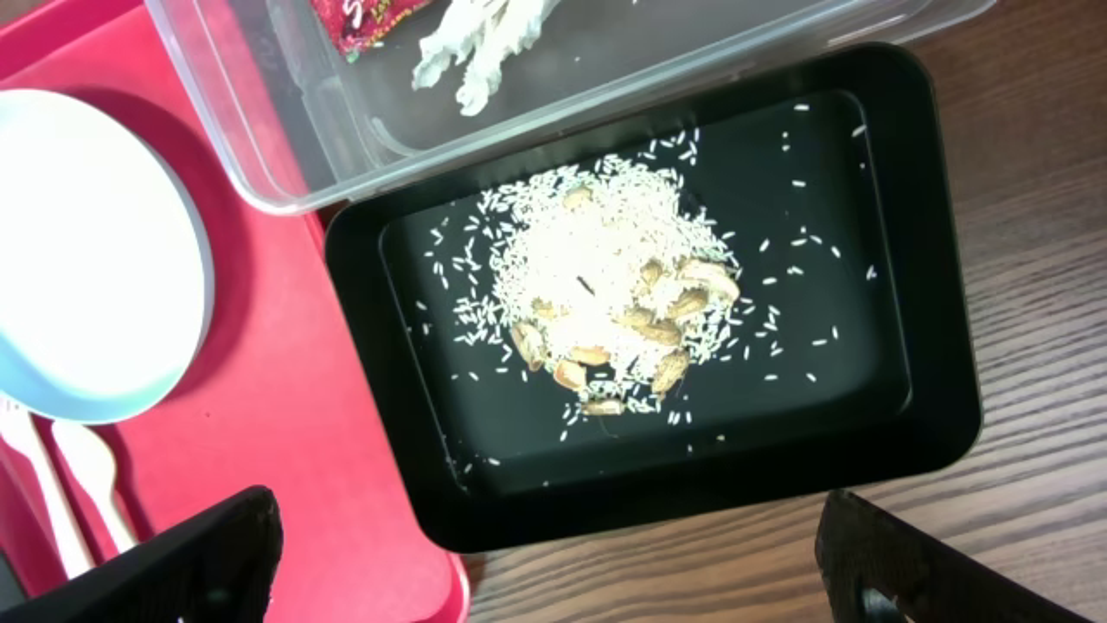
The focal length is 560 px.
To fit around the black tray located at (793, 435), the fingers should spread 269 millimeters.
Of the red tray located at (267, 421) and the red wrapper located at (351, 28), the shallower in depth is the red wrapper.
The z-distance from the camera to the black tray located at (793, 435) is 289 millimeters.
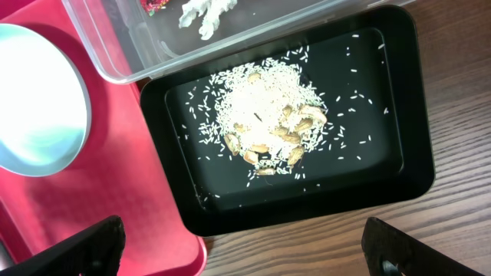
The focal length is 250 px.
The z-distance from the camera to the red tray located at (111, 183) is 331 millimeters.
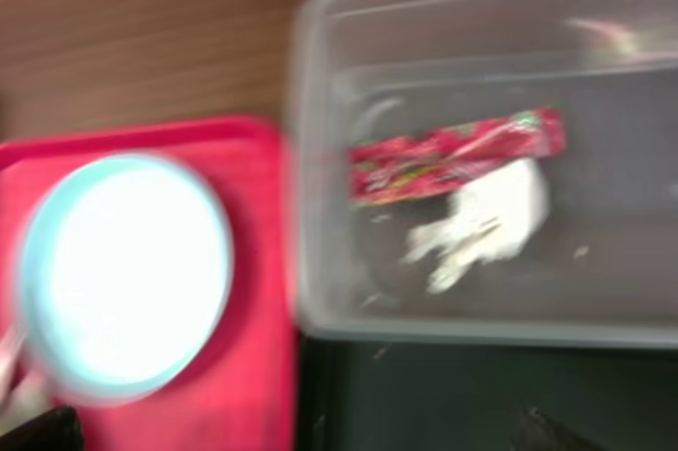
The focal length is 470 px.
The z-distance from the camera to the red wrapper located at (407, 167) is 314 millimeters.
